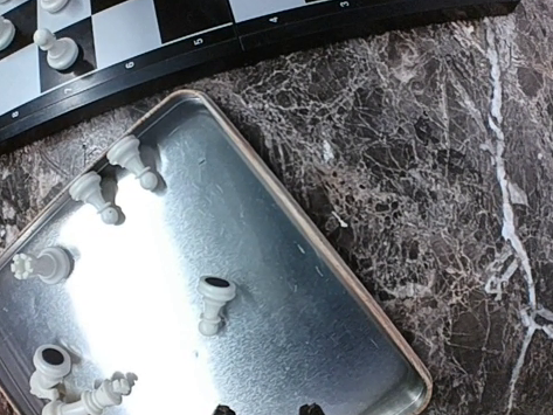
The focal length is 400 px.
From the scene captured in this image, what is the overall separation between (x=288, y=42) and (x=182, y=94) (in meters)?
0.050

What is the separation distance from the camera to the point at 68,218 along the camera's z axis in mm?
169

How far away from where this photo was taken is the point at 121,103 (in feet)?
0.557

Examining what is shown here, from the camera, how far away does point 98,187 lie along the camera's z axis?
0.162 meters

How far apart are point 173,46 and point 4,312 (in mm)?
155

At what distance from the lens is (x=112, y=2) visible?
0.536ft

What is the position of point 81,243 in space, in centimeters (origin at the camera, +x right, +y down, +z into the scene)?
(-8.9, 1.6, 16.7)

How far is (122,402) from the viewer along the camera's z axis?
0.159 m

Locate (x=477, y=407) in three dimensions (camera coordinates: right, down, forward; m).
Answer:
(0.093, 0.091, 0.152)

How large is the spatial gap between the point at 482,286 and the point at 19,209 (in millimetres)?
222

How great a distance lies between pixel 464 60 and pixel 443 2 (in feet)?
0.097

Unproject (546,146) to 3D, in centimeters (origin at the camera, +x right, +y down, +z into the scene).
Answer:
(13.1, -3.0, 16.3)

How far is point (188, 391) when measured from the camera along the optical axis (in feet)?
0.520

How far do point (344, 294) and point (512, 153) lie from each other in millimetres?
102

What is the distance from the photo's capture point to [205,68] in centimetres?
16.4

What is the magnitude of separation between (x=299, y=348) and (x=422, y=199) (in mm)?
81

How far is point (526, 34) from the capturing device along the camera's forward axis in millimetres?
169

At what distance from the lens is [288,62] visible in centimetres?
17.3
